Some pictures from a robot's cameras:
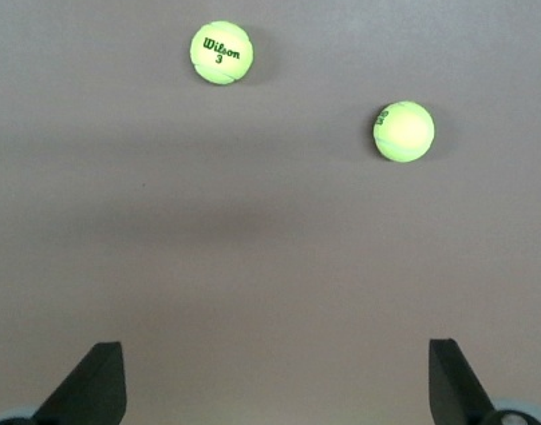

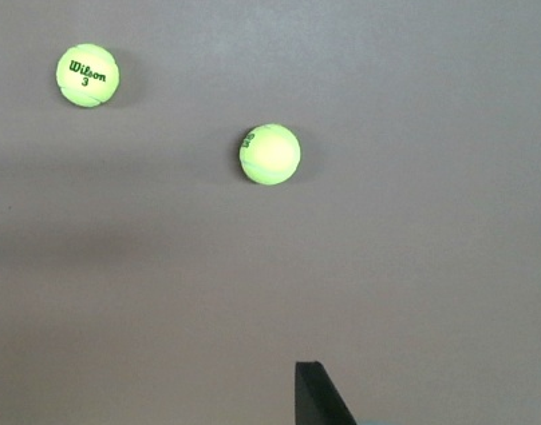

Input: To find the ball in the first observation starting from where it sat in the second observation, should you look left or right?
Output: right
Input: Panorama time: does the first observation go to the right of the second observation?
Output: no
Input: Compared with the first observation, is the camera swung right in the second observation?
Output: yes
